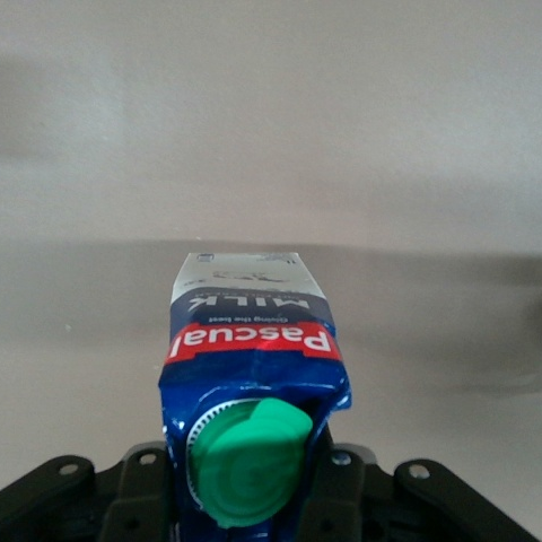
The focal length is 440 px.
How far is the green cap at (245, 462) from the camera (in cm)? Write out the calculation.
Physical size: about 3.6 cm
Edges: (217, 520), (277, 400)
Apparent size = sqrt((277 - 217)^2 + (520 - 400)^2) = 134 px
Depth = focal length * physical size / apparent size = 440 * 3.6 / 134 = 11.8 cm
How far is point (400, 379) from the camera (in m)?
0.419
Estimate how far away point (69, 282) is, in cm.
38.0
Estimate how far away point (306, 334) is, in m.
0.140
